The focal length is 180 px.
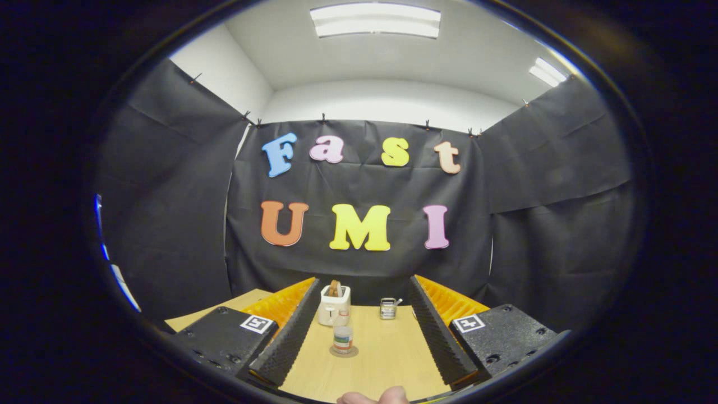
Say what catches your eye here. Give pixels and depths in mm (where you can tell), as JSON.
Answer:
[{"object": "round coaster", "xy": [344, 353]}, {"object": "white toaster", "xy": [334, 307], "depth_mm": 615}, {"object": "small metal cup", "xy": [387, 308], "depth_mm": 711}, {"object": "wooden table", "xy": [387, 365]}]

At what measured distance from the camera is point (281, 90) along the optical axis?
184.6cm

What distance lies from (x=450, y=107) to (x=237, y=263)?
8.397ft

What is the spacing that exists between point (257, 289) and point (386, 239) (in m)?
0.89

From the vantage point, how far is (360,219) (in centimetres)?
106.7

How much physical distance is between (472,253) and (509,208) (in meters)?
0.42

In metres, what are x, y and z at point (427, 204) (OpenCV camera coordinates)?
(0.391, -0.032, 1.087)

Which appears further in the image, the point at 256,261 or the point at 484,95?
the point at 484,95

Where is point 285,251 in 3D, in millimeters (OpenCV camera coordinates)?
(-478, 292, 1019)

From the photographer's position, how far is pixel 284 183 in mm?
1158

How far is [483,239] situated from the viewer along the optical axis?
1008 millimetres

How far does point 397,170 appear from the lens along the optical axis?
3.823ft

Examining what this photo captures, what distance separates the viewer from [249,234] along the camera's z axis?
1.04 m

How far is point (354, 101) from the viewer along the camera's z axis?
5.307 ft

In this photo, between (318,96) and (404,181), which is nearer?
(404,181)

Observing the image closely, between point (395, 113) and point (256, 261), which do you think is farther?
point (395, 113)

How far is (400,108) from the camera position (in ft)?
5.10

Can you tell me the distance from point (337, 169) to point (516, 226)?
4.024 feet
